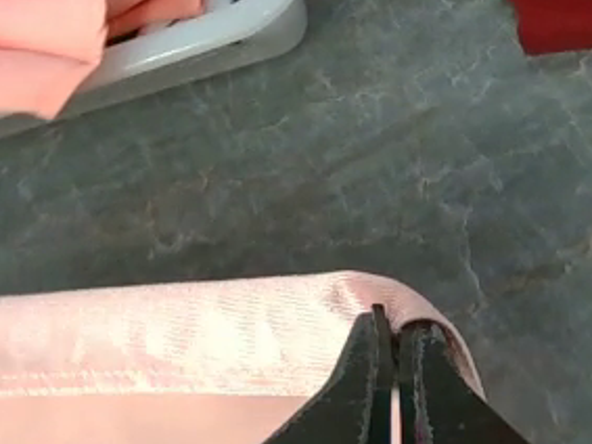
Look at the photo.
distance from camera to the surface at (168, 145) (mm) = 423
the surface at (208, 65) / the surface at (300, 417) distance (mm) = 300
closer to camera (the surface at (528, 390) vs the surface at (300, 417)) = surface at (300, 417)
distance between the surface at (168, 145) and the surface at (310, 214) (mm) = 86
